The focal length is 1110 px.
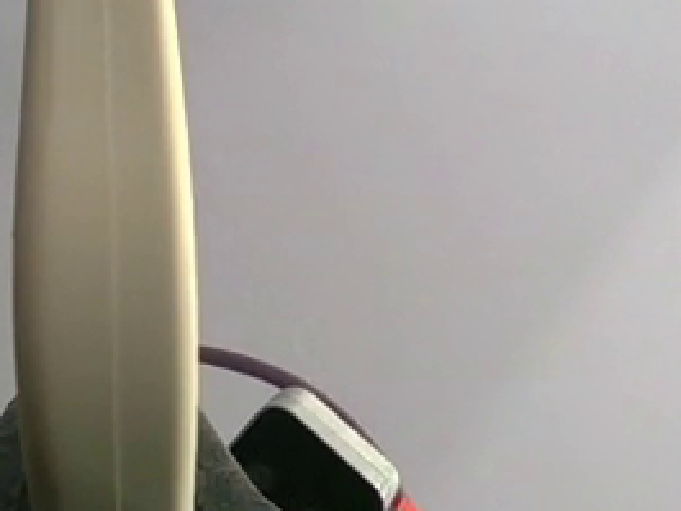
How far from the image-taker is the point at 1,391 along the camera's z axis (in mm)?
718

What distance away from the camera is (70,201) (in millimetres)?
83

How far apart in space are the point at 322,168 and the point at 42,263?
0.68 meters

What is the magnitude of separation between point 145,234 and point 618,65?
0.74 meters

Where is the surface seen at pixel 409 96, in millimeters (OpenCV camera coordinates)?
(43, -107, 774)

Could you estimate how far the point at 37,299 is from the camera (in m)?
0.08

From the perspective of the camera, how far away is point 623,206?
2.565 feet

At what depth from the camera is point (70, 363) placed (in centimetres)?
8.1

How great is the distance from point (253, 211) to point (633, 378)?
0.27 meters

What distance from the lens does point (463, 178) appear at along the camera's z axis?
77.4 centimetres

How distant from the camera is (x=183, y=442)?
0.273 feet

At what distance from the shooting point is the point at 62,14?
0.09 m

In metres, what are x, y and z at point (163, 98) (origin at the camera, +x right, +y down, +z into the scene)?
(-0.014, -0.013, 0.089)

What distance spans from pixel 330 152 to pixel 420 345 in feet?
0.47

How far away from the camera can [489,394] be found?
76.3cm

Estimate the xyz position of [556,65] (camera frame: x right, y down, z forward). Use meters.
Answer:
(0.139, -0.127, 0.786)
